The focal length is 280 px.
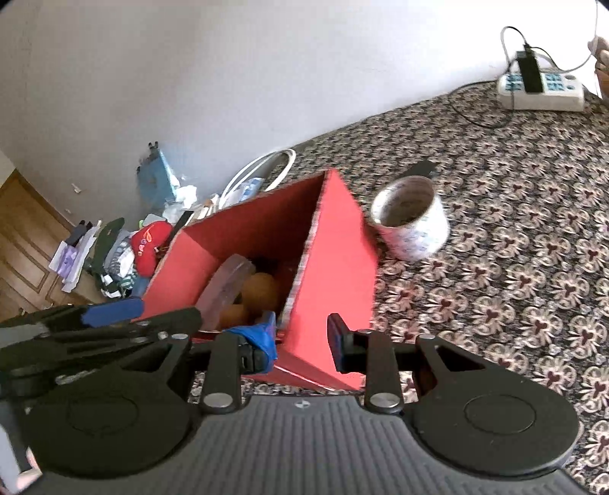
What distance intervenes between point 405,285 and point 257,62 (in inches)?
22.91

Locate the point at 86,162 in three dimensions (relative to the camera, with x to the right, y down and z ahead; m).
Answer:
(-1.080, -0.422, 1.060)

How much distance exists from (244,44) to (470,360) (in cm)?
70.0

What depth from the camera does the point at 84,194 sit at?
1.317 metres

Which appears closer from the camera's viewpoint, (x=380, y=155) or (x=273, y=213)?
(x=273, y=213)

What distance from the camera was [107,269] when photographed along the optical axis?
744 mm

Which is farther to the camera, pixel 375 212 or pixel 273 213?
pixel 273 213

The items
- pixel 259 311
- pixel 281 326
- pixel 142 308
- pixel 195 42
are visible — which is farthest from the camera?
pixel 195 42

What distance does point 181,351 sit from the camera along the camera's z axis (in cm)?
7.4

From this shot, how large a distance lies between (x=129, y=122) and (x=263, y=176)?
0.561m

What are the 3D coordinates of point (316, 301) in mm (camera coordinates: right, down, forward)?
(9, 41, 213)

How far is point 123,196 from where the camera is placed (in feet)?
3.874

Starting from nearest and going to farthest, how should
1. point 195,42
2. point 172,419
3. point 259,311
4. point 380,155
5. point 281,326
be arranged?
point 172,419
point 281,326
point 259,311
point 380,155
point 195,42

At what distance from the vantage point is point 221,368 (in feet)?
0.222

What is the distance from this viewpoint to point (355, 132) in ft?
1.902

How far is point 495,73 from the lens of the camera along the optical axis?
397 millimetres

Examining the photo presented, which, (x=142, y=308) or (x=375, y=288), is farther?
(x=375, y=288)

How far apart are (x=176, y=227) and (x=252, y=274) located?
0.496 m

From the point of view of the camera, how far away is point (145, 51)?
565mm

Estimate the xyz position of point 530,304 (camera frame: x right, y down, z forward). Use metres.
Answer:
(0.206, 0.051, 0.194)

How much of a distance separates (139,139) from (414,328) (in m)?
1.034

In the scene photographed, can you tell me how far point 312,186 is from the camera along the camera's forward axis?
306mm

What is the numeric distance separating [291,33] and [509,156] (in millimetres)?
485
